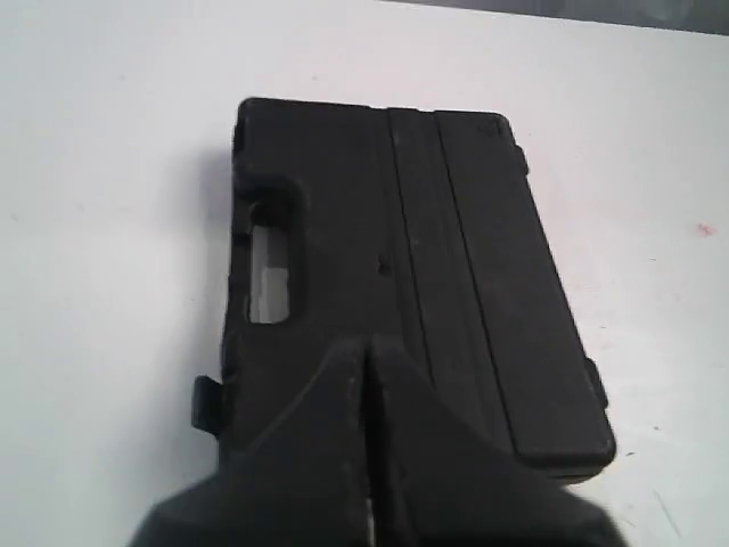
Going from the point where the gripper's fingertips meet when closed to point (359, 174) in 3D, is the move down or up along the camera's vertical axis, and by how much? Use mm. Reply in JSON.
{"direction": "up", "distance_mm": 82}

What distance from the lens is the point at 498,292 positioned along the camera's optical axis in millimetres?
350

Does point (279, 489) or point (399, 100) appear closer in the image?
point (279, 489)

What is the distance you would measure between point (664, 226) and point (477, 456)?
47.7 centimetres

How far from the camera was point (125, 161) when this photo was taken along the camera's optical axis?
435mm

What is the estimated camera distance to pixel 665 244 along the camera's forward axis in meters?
0.469

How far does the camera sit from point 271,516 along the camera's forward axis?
0.054 m

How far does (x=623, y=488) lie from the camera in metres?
0.352

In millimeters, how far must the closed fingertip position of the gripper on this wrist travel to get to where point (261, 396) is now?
181

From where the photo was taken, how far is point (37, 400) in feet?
1.091

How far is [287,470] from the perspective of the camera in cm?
6.7

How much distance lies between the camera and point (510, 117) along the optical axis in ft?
1.738

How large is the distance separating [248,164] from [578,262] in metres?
0.265

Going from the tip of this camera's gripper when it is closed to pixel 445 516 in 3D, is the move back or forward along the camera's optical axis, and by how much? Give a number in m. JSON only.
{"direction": "back", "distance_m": 0.065}

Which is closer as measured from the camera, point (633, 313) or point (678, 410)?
point (678, 410)

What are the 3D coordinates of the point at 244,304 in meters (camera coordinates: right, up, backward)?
(-0.071, -0.034, -0.335)

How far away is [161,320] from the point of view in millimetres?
370

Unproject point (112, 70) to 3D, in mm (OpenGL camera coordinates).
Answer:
(-214, 153, -485)

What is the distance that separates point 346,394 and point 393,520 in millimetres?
25

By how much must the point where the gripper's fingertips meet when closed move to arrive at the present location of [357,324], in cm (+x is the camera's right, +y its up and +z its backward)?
(-0.5, -1.2, -20.3)

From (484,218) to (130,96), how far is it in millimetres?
310

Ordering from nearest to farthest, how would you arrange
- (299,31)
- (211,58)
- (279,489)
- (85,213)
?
(279,489)
(85,213)
(211,58)
(299,31)

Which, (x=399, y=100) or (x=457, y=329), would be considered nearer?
(x=457, y=329)

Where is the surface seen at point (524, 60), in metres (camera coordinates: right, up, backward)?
(0.167, 0.193, -0.581)

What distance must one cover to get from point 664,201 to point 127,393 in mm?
455

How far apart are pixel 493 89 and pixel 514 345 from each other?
0.308 meters

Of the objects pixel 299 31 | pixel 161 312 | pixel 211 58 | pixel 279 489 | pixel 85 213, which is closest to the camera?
pixel 279 489
